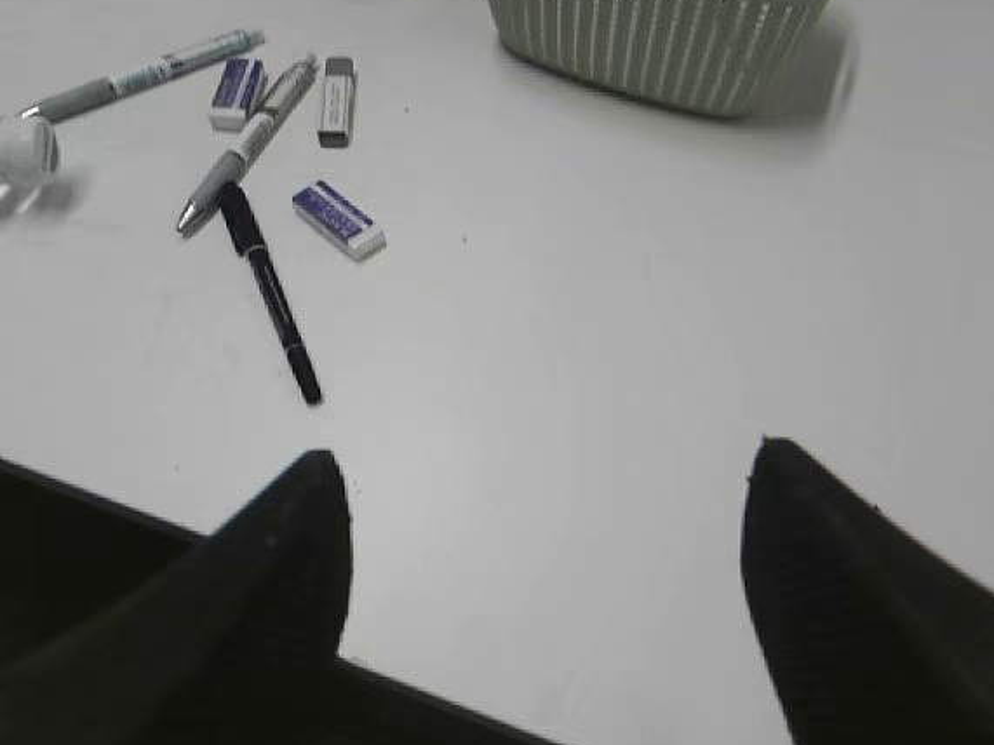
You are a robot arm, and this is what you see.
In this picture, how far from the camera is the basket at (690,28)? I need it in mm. I'd say 449 mm.
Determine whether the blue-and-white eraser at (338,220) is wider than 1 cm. Yes.
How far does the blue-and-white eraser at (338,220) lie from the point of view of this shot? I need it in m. Maybe 0.423 m.
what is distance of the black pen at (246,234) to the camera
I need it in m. Estimated at 0.416 m.
